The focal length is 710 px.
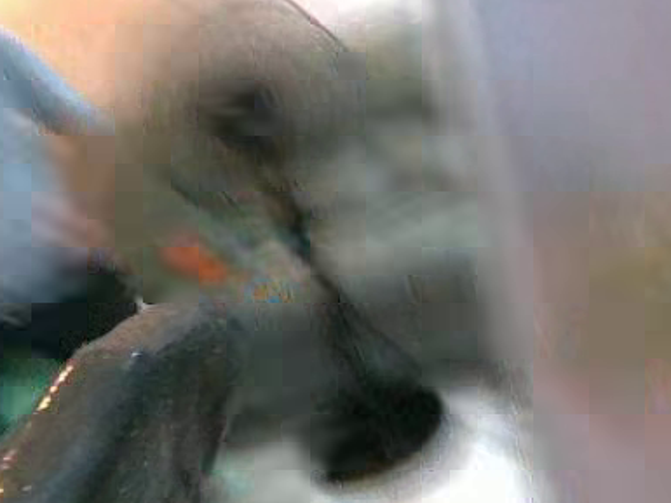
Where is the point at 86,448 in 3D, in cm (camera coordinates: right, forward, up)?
(-2.2, 6.5, -1.7)

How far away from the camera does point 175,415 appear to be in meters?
0.080

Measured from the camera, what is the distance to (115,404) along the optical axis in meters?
0.070

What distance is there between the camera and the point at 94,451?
2.55 inches

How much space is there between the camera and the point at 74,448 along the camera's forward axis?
65 millimetres

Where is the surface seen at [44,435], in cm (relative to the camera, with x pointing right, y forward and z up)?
(-2.6, 6.7, -1.7)

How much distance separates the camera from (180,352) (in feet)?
0.272

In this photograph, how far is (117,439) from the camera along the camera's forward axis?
2.64 inches

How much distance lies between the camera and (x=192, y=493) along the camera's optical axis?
0.088m

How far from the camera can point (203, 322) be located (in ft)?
0.297

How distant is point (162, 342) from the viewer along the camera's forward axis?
0.266ft

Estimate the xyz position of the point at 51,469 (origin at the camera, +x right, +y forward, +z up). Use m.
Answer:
(-0.024, 0.063, -0.018)
